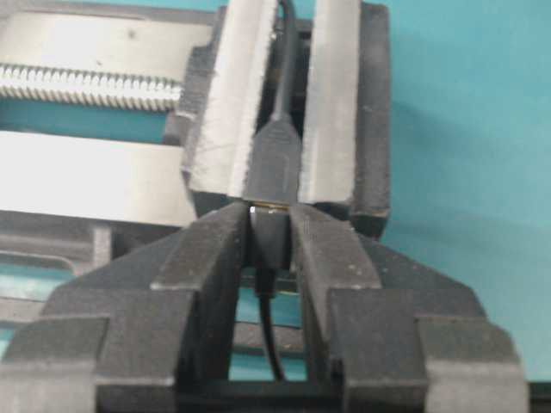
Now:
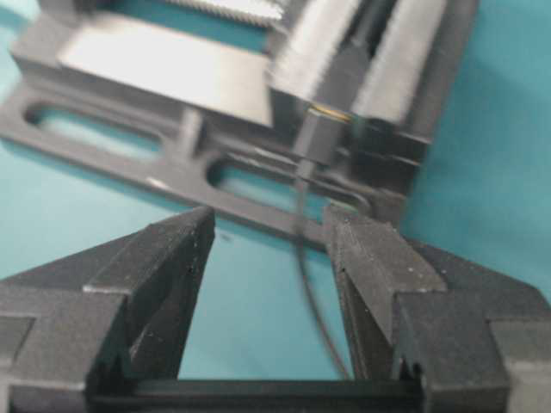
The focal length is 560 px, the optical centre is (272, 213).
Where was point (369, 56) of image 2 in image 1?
[297, 131]
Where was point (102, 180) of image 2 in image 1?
[3, 331]
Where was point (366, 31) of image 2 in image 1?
[282, 101]
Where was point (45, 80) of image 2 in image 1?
out of view
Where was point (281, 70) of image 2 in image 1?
[199, 165]
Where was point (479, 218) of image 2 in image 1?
hidden
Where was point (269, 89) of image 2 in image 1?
[192, 190]
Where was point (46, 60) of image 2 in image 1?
out of view
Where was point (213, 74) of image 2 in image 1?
[116, 179]
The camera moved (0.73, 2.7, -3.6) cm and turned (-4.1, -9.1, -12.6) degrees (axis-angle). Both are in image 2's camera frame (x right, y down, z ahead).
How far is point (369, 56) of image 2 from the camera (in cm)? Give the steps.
Same point in image 1: (297, 131)
Lens distortion: small
Without the rotation = (297, 131) rotated by (4.1, 9.1, 12.6) degrees = (410, 105)
Shift in y = 105 - 56 = 49 px
Pixels from centre = 105 - 213 = -108 px
Depth = (focal length * move down - pixels from centre * move ahead) / shift = (560 * 2.7 - (-108) * (-3.6)) / 49 = (1512 - 388.8) / 49 = 1123.2 / 49 = 22.9 cm
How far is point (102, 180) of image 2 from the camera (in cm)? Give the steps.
Same point in image 1: (3, 331)
Lens distortion: small
Without the rotation = (3, 331) rotated by (4.1, 9.1, 12.6) degrees = (93, 236)
Shift in y = 236 - 180 = 56 px
Pixels from centre = 236 - 213 = 23 px
Depth = (focal length * move down - pixels from centre * move ahead) / shift = (560 * 2.7 - 23 * (-3.6)) / 56 = (1512 - (-82.8)) / 56 = 1594.8 / 56 = 28.5 cm
